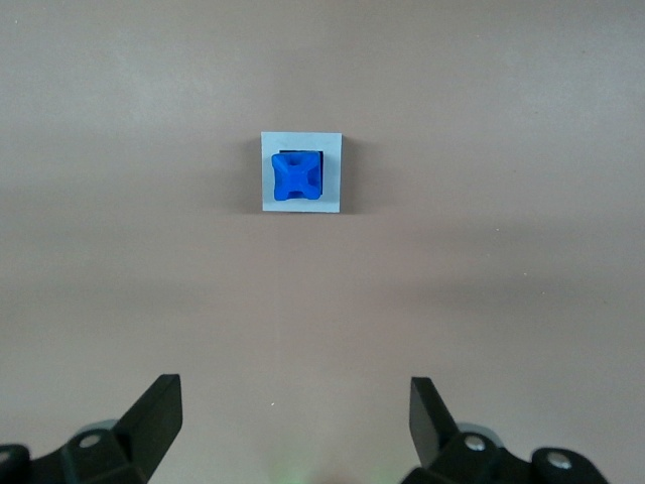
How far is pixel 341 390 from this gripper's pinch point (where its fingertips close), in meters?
0.487

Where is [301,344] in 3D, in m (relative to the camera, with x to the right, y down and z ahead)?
(-0.038, 0.154, 0.587)

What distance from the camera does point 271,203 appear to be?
0.455 metres

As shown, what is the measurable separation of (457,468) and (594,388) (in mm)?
664

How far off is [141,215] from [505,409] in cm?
62.5

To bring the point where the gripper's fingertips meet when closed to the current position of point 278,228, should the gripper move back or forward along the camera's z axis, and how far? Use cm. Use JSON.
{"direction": "forward", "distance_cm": 38.7}

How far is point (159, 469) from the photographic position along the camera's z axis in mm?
650

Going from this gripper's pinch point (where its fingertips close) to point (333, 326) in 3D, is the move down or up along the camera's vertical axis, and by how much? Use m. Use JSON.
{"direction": "down", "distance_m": 0.071}

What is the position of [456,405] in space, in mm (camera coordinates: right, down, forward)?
(204, 258, 610)

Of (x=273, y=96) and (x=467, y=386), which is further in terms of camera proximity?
(x=467, y=386)

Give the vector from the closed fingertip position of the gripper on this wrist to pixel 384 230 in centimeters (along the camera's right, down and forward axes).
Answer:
(8.9, -7.0, 38.6)

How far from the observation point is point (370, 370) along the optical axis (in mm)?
596

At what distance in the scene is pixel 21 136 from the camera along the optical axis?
1.691 feet

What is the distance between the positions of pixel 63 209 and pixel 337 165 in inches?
15.52

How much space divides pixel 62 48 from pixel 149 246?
27.2 cm

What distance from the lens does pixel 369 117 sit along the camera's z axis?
50.4 cm

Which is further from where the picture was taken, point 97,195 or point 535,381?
point 535,381

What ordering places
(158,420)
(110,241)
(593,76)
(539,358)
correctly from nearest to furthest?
(158,420) < (593,76) < (110,241) < (539,358)

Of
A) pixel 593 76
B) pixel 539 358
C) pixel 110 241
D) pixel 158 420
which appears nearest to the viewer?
pixel 158 420

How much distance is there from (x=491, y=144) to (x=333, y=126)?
0.689ft

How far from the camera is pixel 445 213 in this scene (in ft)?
1.751

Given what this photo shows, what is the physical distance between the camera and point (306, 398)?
0.611 m

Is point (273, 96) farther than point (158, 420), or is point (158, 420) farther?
point (273, 96)

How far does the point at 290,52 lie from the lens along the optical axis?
1.593 feet

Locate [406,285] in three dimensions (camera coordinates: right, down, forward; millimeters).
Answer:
(115, 62, 561)

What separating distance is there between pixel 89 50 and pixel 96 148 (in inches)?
4.77

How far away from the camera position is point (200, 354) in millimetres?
594
